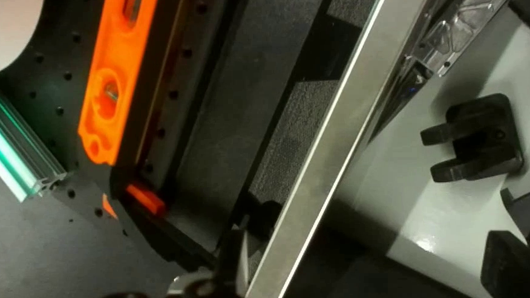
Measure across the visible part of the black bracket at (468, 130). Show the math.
True span ≈ 3.9 cm
Endpoints: (461, 103), (480, 178)
Apparent span = sqrt((480 - 461)^2 + (178 - 103)^2) = 77 px
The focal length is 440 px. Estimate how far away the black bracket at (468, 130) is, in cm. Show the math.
Distance = focal length * true span / apparent span = 440 * 3.9 / 77 = 22.3 cm
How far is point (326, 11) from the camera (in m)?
0.229
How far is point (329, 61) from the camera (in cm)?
23.9
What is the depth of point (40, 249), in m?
0.354
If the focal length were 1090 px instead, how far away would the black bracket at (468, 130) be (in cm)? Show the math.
Distance = focal length * true span / apparent span = 1090 * 3.9 / 77 = 55.2 cm
